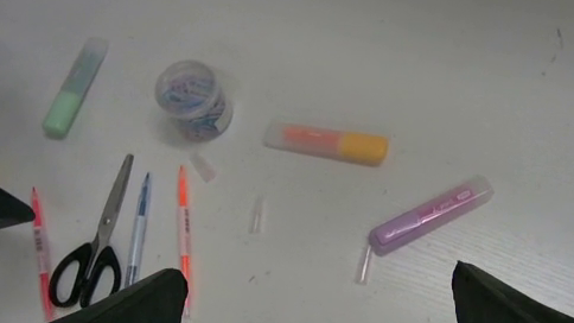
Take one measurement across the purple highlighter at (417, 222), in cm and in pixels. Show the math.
Physical span: about 12.0 cm
Endpoints: (371, 246), (489, 185)
Span in the image = sqrt((489 - 371)^2 + (246 - 185)^2) = 133 px
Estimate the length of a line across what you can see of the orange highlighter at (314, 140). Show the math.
Physical span: about 12.0 cm
Endpoints: (266, 132), (387, 152)
Span in the image = sqrt((387 - 266)^2 + (152 - 132)^2) = 123 px
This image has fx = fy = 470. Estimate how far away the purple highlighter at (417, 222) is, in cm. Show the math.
Depth = focal length * physical span / span in the image = 470 * 12.0 / 133 = 42.4 cm
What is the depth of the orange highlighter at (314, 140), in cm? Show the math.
Depth = focal length * physical span / span in the image = 470 * 12.0 / 123 = 45.9 cm
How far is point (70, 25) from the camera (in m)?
0.528
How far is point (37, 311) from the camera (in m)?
0.421
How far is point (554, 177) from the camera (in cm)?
42.8
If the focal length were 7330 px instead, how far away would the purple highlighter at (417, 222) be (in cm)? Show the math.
Depth = focal length * physical span / span in the image = 7330 * 12.0 / 133 = 661.4 cm
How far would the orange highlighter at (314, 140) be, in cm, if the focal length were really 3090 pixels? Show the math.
Depth = focal length * physical span / span in the image = 3090 * 12.0 / 123 = 301.5 cm
